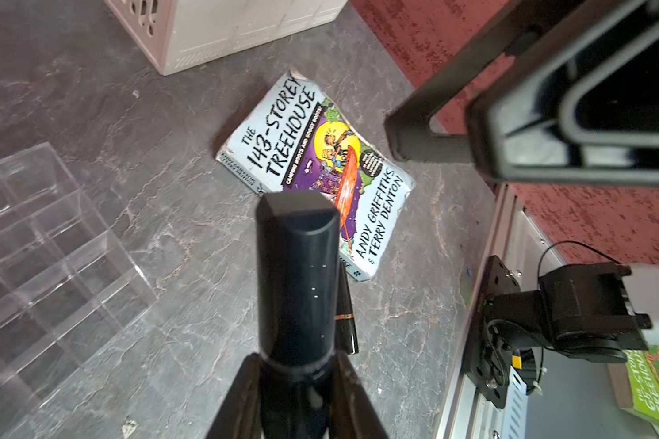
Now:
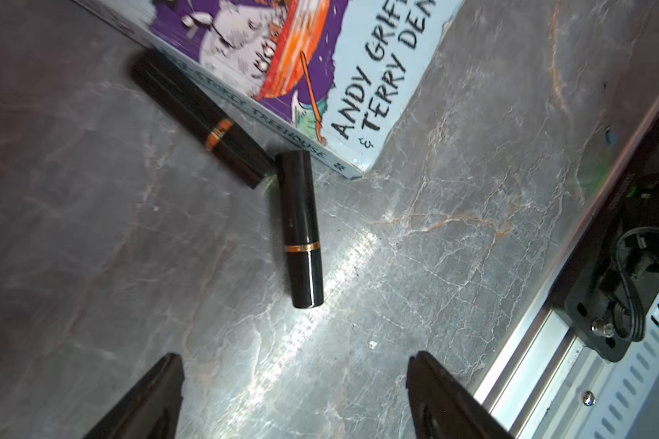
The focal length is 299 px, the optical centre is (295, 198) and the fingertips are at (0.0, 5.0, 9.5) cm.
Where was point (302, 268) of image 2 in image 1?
[347, 328]
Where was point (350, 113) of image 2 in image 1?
[363, 245]
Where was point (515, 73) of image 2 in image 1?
[423, 235]
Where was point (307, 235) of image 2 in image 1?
[348, 309]
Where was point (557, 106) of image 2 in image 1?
[443, 254]
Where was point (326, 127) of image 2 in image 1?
[353, 251]
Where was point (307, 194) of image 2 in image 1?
[346, 285]
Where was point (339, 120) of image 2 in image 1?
[359, 248]
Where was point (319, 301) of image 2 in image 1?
[356, 350]
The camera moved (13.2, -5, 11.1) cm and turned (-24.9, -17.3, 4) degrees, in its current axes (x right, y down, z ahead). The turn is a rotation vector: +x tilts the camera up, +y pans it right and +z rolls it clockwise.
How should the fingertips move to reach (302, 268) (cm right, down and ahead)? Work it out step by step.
Same point in image 1: (347, 328)
Lens distortion: small
Corrected for the turn = (347, 328) rotated by (24.9, 17.3, -4) degrees = (445, 189)
Parallax in x = 445 - 302 = 143 px
Pixels from centre = 445 - 295 = 150 px
Depth = (focal length · move right - pixels from centre · move ahead) / parallax = (299 · 13.2 - 150 · 11.1) / 143 = (3946.8 - 1665) / 143 = 2281.8 / 143 = 16.0 cm
Right of the camera ≈ 0.4 cm
Down from the camera ≈ 3.5 cm
From the fingertips = (right, down, depth) - fingertips = (0.4, 3.5, 16.0) - (0.0, 5.0, 9.5) = (0.4, -1.5, 6.5) cm
Between the fingers? no
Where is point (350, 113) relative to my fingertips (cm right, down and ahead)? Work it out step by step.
Same point in image 1: (363, 245)
Lens distortion: small
Corrected for the turn = (363, 245) rotated by (24.9, 17.3, -4) degrees = (473, 99)
Parallax in x = 473 - 350 = 123 px
Pixels from centre = 473 - 295 = 178 px
Depth = (focal length · move right - pixels from centre · move ahead) / parallax = (299 · 13.2 - 178 · 11.1) / 123 = (3946.8 - 1975.8) / 123 = 1971 / 123 = 16.0 cm
Right of the camera ≈ 3.0 cm
Down from the camera ≈ -4.3 cm
From the fingertips = (right, down, depth) - fingertips = (3.0, -4.3, 16.0) - (0.0, 5.0, 9.5) = (3.0, -9.3, 6.5) cm
Between the fingers? no
